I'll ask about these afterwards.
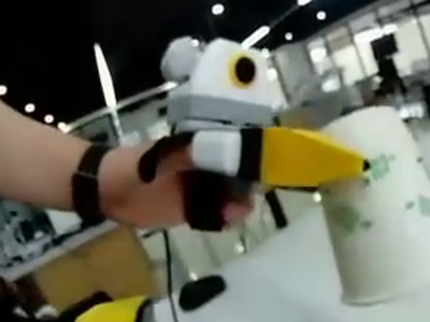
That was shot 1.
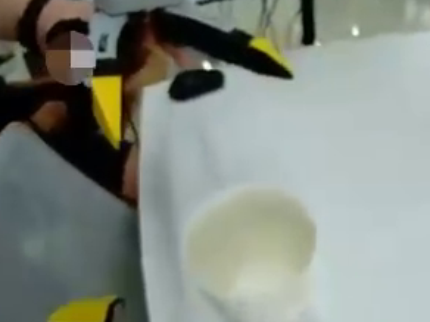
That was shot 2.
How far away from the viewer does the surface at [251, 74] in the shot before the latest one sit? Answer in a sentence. From the look of it, the surface at [251, 74] in the shot before the latest one is 0.232 m from the camera.
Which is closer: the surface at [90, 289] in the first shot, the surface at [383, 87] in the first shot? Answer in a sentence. Depth-wise, of the surface at [90, 289] in the first shot and the surface at [383, 87] in the first shot, the nearer is the surface at [90, 289] in the first shot.
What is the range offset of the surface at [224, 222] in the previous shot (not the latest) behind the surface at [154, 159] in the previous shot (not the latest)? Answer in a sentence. Measured from the camera, the surface at [224, 222] in the previous shot (not the latest) sits behind the surface at [154, 159] in the previous shot (not the latest) by 0.049 m.
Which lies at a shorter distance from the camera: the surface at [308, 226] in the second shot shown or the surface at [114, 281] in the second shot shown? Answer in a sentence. Between the surface at [308, 226] in the second shot shown and the surface at [114, 281] in the second shot shown, the one closer to the camera is the surface at [308, 226] in the second shot shown.
